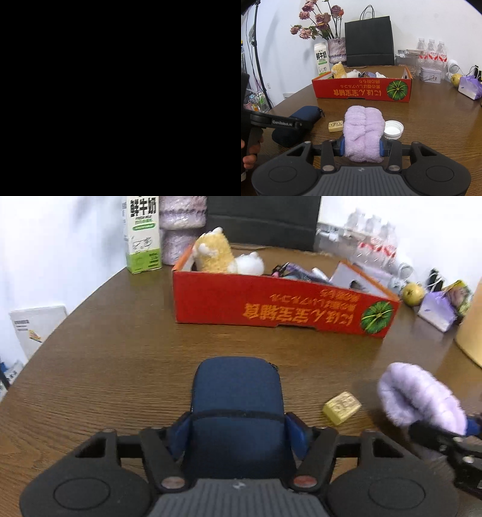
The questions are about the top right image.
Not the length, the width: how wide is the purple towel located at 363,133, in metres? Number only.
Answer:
0.044
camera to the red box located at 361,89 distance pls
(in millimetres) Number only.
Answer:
320
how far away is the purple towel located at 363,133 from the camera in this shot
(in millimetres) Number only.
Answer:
120
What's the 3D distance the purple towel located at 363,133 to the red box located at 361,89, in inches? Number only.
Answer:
8.5
